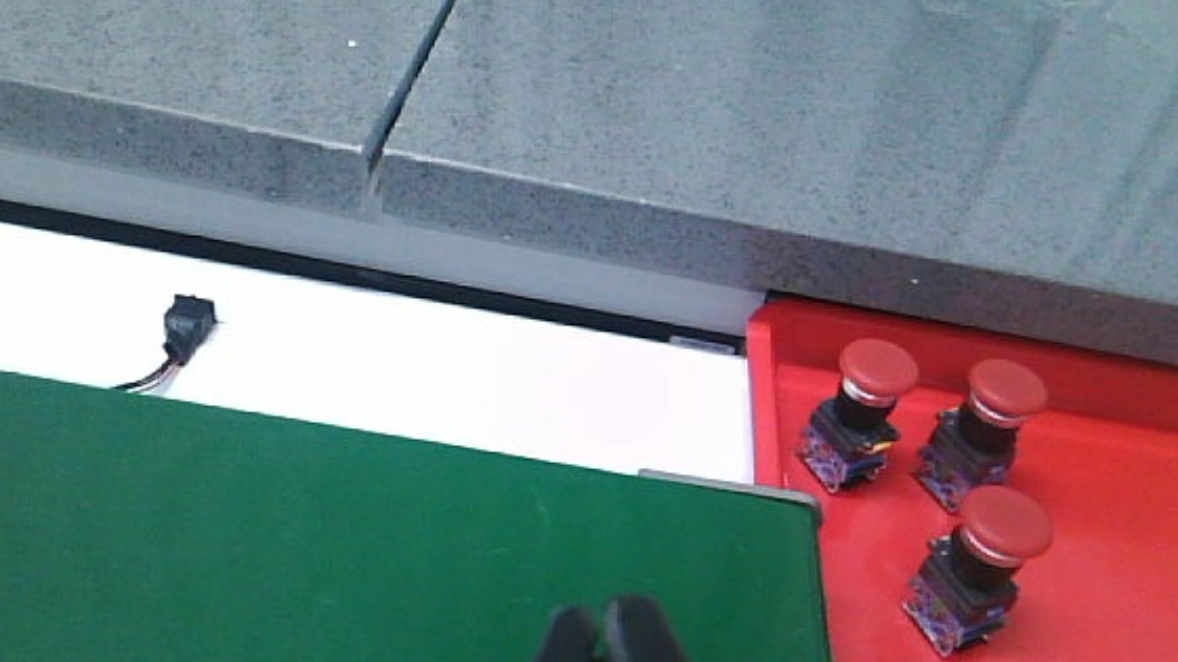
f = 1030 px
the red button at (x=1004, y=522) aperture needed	3.7 cm.
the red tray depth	49.5 cm.
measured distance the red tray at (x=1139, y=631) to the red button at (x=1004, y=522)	12.7 cm.
